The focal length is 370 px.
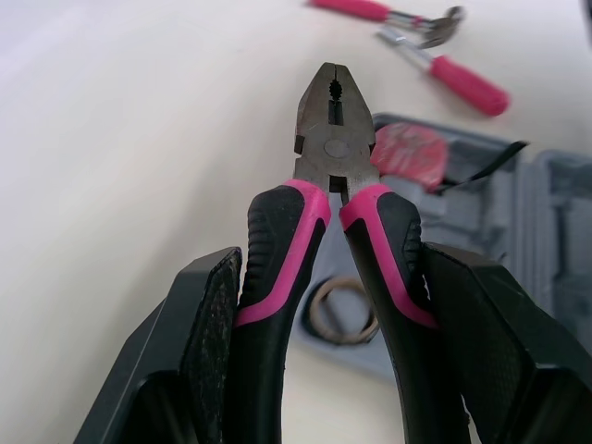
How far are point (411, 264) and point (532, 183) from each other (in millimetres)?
212

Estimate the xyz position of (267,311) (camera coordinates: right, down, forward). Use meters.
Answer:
(-0.006, 0.019, 0.077)

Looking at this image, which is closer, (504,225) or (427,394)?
(427,394)

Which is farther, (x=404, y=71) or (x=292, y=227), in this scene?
(x=404, y=71)

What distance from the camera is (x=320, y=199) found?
0.325 ft

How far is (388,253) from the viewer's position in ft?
0.295

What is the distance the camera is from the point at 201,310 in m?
0.062

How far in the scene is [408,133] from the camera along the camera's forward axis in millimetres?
279

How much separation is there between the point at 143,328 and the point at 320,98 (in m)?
0.106

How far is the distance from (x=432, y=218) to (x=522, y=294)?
0.188 meters

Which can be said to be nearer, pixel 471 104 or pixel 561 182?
pixel 561 182

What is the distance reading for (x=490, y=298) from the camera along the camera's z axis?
63 mm

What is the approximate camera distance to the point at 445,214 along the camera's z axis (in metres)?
0.244

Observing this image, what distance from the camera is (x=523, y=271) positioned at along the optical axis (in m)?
0.210

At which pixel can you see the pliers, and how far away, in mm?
(332, 176), 114 mm

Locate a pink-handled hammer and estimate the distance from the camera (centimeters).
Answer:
(389,15), 40.6 centimeters

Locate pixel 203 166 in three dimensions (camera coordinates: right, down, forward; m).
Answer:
(-0.074, -0.044, 0.287)

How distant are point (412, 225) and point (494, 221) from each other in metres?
0.162

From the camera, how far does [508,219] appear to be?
8.98 inches
